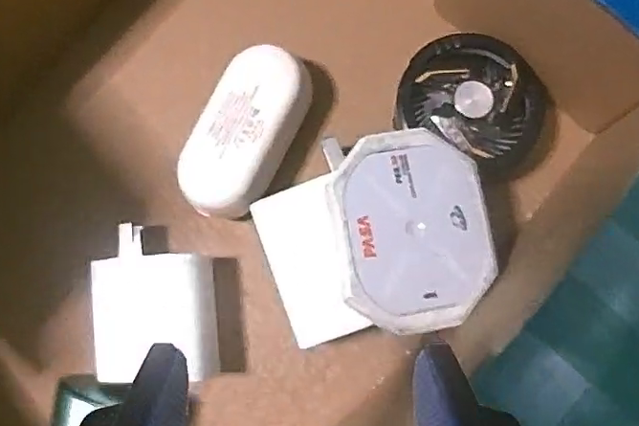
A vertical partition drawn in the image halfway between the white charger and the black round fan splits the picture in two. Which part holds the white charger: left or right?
left

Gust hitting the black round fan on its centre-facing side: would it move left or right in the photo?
right

